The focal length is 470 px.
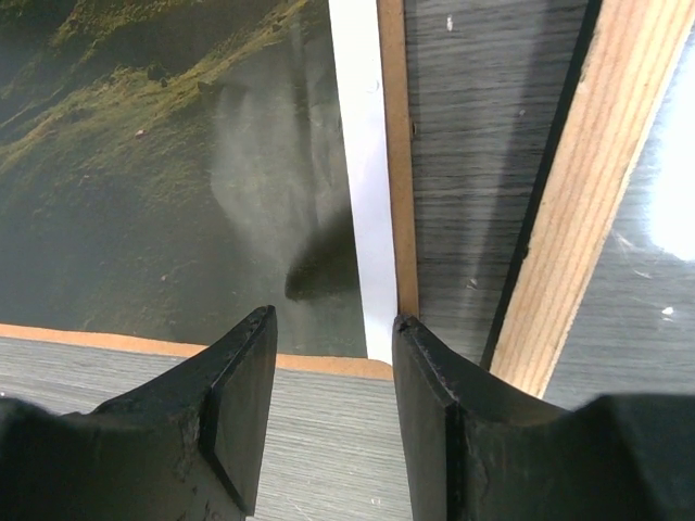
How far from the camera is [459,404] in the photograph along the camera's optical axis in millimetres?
75

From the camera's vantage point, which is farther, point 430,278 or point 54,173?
point 54,173

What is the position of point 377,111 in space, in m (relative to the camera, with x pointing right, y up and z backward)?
(0.008, 0.040, -0.125)

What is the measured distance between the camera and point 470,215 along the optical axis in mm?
131

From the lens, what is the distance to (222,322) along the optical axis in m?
0.174

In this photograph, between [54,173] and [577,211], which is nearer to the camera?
[577,211]

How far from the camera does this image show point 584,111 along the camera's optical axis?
0.337 feet

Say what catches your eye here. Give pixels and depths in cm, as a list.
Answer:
- glossy sheet [692, 195]: 11.3 cm

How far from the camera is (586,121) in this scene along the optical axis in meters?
0.103

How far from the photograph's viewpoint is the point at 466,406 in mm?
75

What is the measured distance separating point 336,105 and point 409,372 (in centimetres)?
7.3

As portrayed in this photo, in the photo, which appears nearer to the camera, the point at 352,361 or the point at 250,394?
the point at 250,394

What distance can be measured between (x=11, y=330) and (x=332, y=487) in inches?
6.60

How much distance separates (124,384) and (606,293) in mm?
198

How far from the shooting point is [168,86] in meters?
0.138

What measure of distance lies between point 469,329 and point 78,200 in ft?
0.474

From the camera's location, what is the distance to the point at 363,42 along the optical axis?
0.119 metres

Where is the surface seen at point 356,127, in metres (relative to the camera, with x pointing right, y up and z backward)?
(0.002, 0.036, -0.128)
